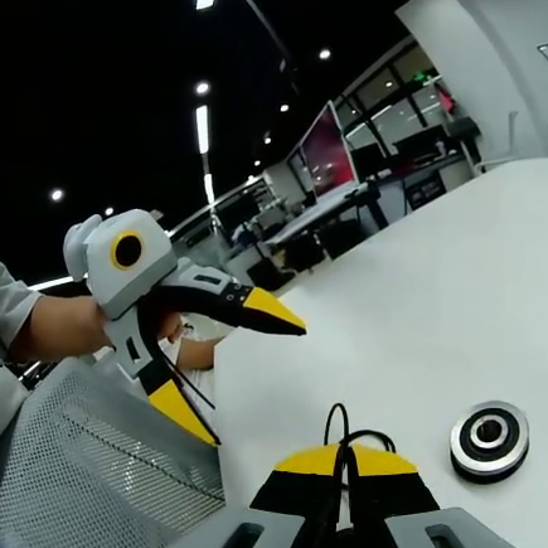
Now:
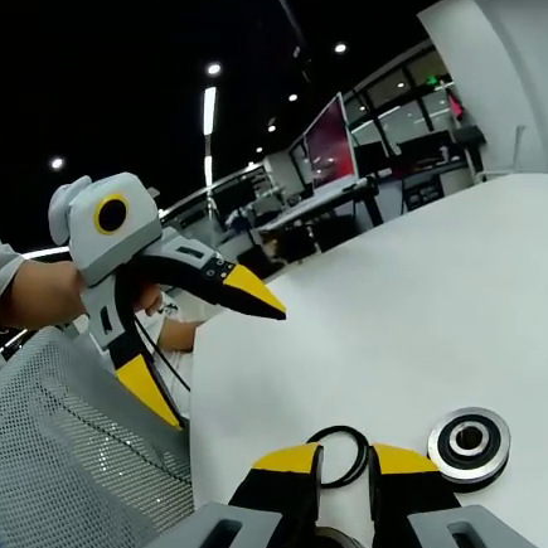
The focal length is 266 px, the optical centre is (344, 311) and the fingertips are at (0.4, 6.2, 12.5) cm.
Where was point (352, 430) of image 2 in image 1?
[376, 432]
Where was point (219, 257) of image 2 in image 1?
[236, 282]
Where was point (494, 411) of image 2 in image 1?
[512, 403]
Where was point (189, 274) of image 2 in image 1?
[209, 300]
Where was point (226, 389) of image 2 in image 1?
[251, 403]
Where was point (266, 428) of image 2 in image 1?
[292, 435]
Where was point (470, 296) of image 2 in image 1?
[479, 292]
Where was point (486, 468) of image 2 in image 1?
[506, 459]
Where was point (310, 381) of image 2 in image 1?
[332, 387]
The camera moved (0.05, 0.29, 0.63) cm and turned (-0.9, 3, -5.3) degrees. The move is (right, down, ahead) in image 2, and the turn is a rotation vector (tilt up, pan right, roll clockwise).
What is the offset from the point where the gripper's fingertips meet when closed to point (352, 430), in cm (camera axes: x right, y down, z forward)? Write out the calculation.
In image 1: (376, 432)
Lens distortion: small
Corrected for the turn = (376, 432) rotated by (0.9, -3, 5.3) degrees = (351, 428)
Parallax in y = 428 - 430 = -2 px, too small to triangulate
Depth ≈ 15.7 cm
Right of the camera ≈ 0.5 cm
Down from the camera ≈ 7.5 cm
Offset = (right, down, depth) - fingertips = (0.5, 7.5, 15.7) - (0.4, 6.2, 12.5) = (0.1, 1.3, 3.2) cm
Would the fingertips close on that exact spot? no
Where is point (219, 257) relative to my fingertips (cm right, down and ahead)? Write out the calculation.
In image 1: (236, 282)
Lens distortion: too large to triangulate
Depth ≈ 17.7 cm
Right of the camera ≈ -9.2 cm
Down from the camera ≈ -4.0 cm
Offset = (right, down, depth) - fingertips = (-9.2, -4.0, 17.7) - (0.4, 6.2, 12.5) = (-9.6, -10.2, 5.2) cm
Would the fingertips close on that exact spot? no
